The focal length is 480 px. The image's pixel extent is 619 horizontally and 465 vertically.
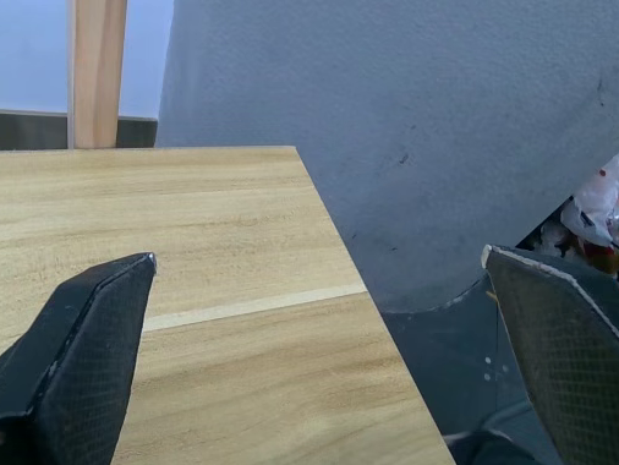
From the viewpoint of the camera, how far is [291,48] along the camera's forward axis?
0.480m

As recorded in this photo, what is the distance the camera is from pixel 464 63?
55.0cm

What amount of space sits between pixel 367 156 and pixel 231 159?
0.410 metres

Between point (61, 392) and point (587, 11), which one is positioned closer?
point (61, 392)

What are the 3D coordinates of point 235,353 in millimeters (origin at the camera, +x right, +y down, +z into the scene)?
(-29, 47, 187)

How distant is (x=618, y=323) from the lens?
0.071m

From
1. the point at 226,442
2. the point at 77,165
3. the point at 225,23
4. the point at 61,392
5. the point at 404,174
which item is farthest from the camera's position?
the point at 404,174

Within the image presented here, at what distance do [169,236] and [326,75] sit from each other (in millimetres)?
361

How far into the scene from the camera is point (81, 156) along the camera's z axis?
9.48 inches

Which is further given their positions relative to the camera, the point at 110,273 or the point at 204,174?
the point at 204,174

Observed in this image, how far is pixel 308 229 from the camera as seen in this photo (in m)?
0.244

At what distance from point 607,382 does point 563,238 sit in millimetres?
992

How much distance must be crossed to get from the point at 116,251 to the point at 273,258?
7.0 cm

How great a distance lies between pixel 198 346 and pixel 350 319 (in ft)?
0.216

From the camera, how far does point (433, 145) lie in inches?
26.26

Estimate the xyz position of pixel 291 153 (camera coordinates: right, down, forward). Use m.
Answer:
(-0.011, -0.048, 0.289)

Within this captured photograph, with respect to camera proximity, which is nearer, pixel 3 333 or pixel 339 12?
pixel 3 333

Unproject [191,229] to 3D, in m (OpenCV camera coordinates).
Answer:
(-0.056, -0.002, 0.225)

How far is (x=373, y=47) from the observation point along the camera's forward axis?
1.660 ft

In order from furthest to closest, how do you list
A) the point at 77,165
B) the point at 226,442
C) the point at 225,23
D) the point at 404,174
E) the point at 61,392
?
the point at 404,174, the point at 225,23, the point at 77,165, the point at 226,442, the point at 61,392

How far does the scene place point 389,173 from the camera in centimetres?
70.3

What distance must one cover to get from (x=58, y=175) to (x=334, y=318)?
0.151 m

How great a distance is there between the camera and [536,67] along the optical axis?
0.577 meters
